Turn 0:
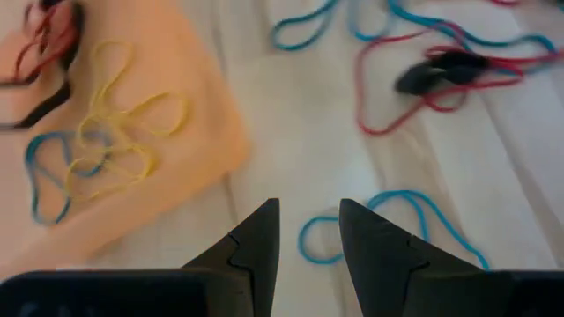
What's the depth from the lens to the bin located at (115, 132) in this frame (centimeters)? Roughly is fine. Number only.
22
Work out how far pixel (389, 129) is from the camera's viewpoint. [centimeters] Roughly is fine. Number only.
20
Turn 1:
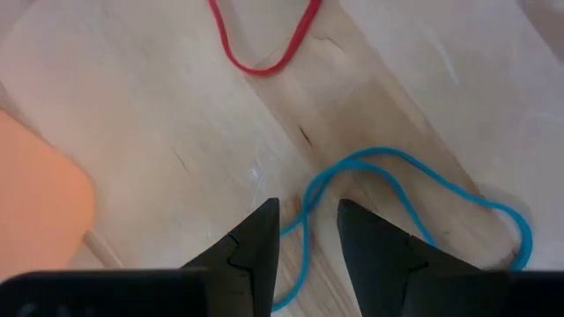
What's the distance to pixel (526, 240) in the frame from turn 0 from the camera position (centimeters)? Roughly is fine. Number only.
17
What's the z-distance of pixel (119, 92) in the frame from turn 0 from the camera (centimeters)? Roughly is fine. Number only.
23
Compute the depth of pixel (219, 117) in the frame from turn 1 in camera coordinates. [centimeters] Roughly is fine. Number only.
11
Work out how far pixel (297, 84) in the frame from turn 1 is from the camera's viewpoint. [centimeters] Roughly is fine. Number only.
11
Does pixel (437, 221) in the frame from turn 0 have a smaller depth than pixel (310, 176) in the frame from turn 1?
No
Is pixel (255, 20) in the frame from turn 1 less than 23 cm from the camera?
Yes
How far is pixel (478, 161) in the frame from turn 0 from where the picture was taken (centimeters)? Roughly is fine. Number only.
19
